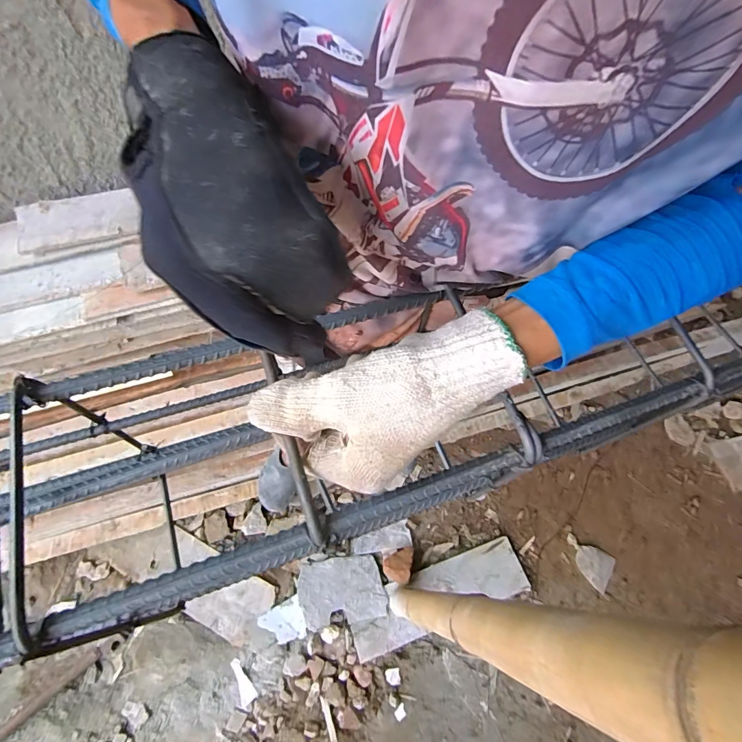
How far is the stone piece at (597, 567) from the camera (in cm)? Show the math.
Opposite edges: (575, 556), (614, 572)
Physical size ≈ 12.8 cm
Size in pixels = √((614 - 575)² + (572 - 556)²) = 42 px
Focal length ≈ 410 px
Depth = focal length × physical size / size in pixels = 410 × 12.8 / 42 = 125.0 cm
